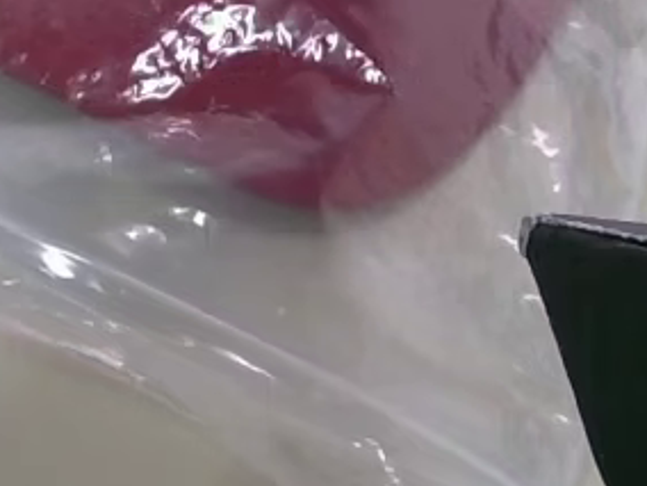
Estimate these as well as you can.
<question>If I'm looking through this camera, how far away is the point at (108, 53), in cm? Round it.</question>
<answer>17 centimeters</answer>
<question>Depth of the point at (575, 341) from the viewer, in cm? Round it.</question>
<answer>10 centimeters</answer>
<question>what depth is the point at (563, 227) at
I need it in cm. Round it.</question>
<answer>10 centimeters</answer>
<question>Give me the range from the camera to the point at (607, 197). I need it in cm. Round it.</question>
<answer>19 centimeters</answer>
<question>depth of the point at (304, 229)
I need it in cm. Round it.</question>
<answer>17 centimeters</answer>
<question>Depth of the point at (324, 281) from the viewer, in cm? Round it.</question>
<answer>16 centimeters</answer>
